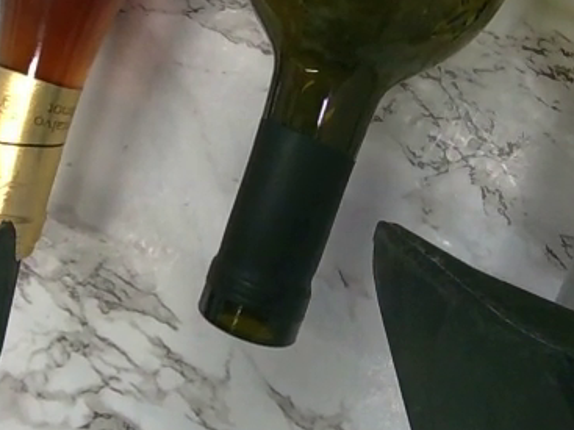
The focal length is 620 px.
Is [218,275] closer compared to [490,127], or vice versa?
[218,275]

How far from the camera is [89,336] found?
23.9 centimetres

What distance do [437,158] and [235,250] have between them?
85 mm

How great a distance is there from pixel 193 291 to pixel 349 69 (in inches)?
4.45

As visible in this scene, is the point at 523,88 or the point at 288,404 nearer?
the point at 523,88

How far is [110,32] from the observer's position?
0.733 feet

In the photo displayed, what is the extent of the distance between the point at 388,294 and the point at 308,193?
0.04 meters

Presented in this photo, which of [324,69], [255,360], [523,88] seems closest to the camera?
[324,69]

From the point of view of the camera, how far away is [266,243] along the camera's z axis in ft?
0.54

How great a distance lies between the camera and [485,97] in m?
0.21

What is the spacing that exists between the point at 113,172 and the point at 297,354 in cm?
9.6

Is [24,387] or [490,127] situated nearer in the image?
[490,127]

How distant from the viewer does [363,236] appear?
0.22 meters

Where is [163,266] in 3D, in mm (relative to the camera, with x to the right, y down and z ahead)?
(-47, 19, 231)

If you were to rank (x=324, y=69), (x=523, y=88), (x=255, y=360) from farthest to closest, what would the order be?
(x=255, y=360), (x=523, y=88), (x=324, y=69)

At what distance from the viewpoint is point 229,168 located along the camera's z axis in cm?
22.4

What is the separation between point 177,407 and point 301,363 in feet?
0.17

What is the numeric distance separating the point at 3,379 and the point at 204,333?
8.9 cm

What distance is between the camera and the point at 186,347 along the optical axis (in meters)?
0.23

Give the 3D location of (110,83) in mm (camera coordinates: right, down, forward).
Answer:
(-67, -50, 226)

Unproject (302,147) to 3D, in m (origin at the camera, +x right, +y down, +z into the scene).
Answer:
(0.004, -0.018, 0.163)

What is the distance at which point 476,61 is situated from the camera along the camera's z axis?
0.687 ft

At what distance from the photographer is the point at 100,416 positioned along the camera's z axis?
9.51 inches
